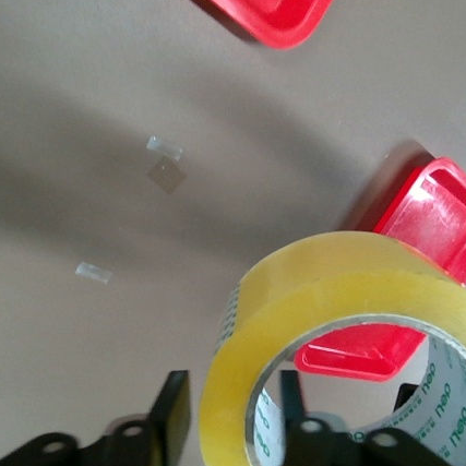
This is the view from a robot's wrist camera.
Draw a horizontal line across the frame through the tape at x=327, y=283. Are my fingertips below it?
Yes.
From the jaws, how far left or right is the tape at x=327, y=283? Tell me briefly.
The TCP must translate sideways to align with the tape at x=327, y=283, by 0.032 m right.
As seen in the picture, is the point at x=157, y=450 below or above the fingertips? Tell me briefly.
In the picture, the point at x=157, y=450 is below the fingertips.
